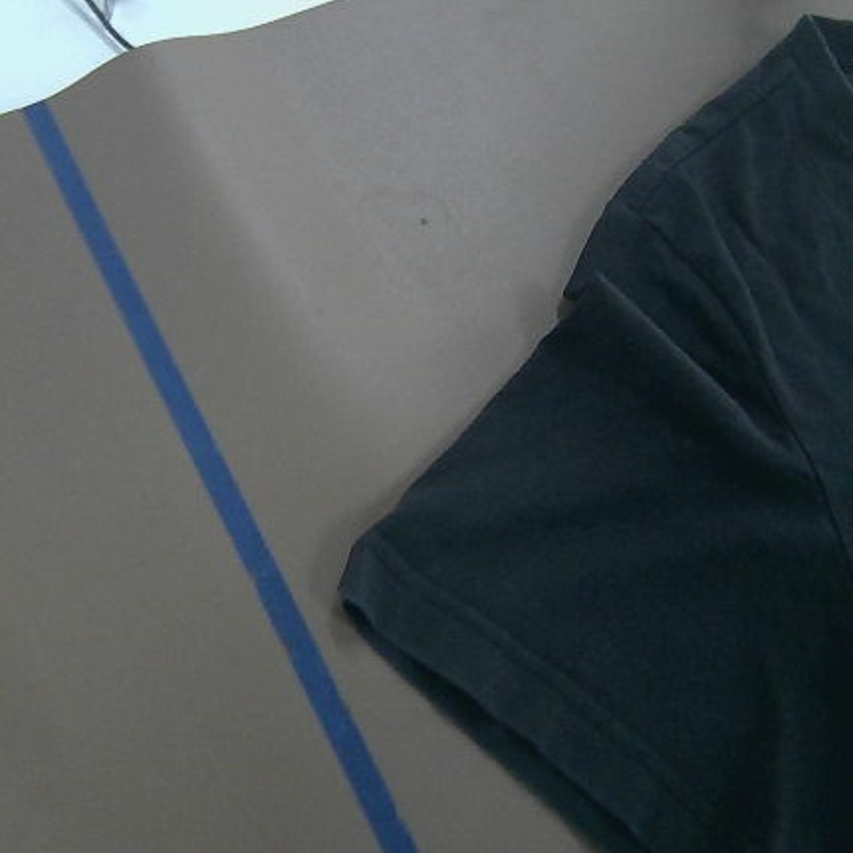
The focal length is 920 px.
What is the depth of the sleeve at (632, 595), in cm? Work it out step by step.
Actual span ≈ 16.2 cm
Endpoints: (523, 741), (777, 403)
Span in the image = √((777 − 523)² + (741 − 403)²) = 423 px
Distance from the camera = focal length × actual span / span in the image = 920 × 16.2 / 423 = 35.2 cm
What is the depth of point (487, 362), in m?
0.362
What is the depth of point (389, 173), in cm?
38.5
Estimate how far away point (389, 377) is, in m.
0.353
